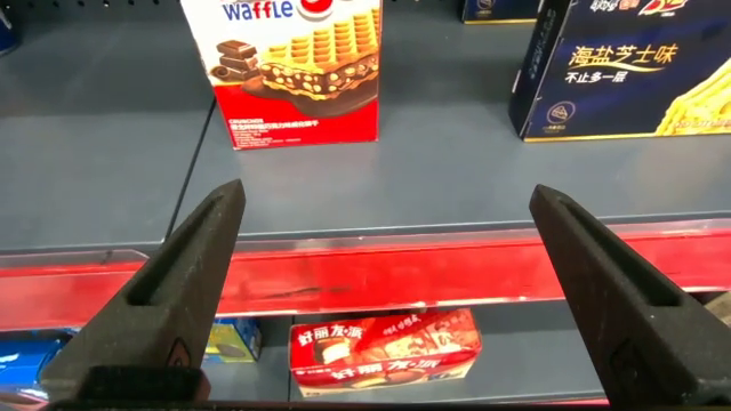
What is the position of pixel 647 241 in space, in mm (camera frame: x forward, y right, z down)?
(209, 159, 22)

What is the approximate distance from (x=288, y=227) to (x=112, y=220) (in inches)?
4.10

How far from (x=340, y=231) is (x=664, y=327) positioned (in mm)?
157

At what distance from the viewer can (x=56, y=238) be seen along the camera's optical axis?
211 mm

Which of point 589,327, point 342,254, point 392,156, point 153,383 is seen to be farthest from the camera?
point 392,156

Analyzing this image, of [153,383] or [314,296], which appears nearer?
[153,383]

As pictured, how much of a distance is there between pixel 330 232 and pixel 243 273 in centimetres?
5.3

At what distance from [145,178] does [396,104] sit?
18.3cm

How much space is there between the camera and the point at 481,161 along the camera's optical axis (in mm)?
247

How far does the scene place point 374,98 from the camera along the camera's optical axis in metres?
0.236

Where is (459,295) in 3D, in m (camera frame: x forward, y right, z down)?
(0.216, 0.055, 0.053)

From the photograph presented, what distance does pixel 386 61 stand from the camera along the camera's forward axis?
333mm

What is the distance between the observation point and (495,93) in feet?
0.981

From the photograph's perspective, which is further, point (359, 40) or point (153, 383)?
point (359, 40)

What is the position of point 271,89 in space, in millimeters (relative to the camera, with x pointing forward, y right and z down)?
(221, -54, -67)

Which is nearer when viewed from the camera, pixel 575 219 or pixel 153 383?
pixel 153 383

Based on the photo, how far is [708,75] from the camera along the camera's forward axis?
22.4cm

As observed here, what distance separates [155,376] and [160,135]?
0.246m

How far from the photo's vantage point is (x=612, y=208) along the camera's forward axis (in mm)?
218

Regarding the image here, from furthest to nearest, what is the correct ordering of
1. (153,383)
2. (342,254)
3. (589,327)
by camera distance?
(342,254), (589,327), (153,383)

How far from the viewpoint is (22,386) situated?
0.438 metres

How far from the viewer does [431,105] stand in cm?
28.8

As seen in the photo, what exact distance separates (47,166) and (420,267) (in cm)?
25.2
